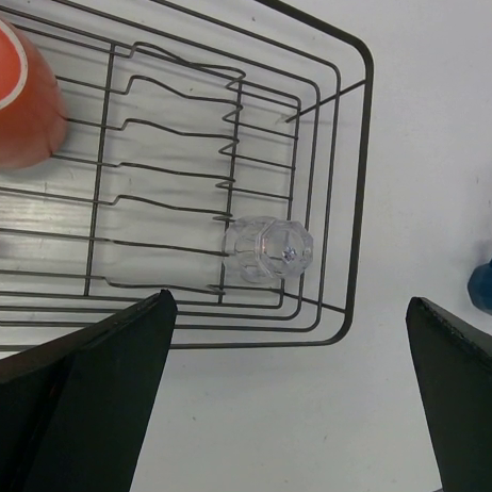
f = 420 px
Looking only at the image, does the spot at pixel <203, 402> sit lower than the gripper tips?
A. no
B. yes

B

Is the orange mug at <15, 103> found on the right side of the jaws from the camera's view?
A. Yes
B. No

B

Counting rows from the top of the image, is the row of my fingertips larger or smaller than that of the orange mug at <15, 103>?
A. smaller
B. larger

B

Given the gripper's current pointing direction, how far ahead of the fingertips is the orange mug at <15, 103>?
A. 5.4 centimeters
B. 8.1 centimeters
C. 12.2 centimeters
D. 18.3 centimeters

C

